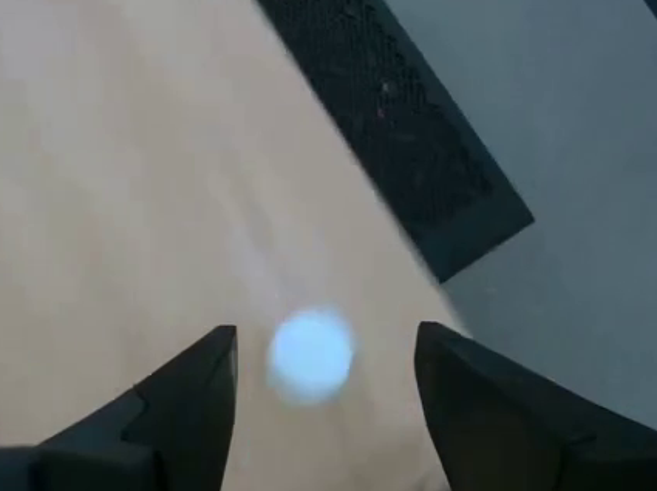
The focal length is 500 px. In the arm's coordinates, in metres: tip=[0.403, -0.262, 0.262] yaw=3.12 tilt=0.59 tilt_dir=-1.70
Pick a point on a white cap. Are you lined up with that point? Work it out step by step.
White cap: pixel (311, 352)
Spot straight below the gripper: (299, 354)
Error right in the image ≈ 0.004 m
Error up in the image ≈ 0.001 m
Image right, in the arm's axes = (cos(yaw), sin(yaw)) = (cos(3.12), sin(3.12)) = (-1.000, 0.022)
Image up, in the arm's axes = (-sin(yaw), cos(yaw)) = (-0.022, -1.000)
Move = error right × image right + error up × image up = 0.004 × (-1.000, 0.022) + 0.001 × (-0.022, -1.000) = (-0.004, -0.001) m
New position = tip + move = (0.403, -0.262) + (-0.004, -0.001) = (0.399, -0.263) m
Length of the move = √((-0.004)² + (-0.001)²) = 0.004 m
Lined up (within 0.02 m)? 0.004 < 0.02, so yes
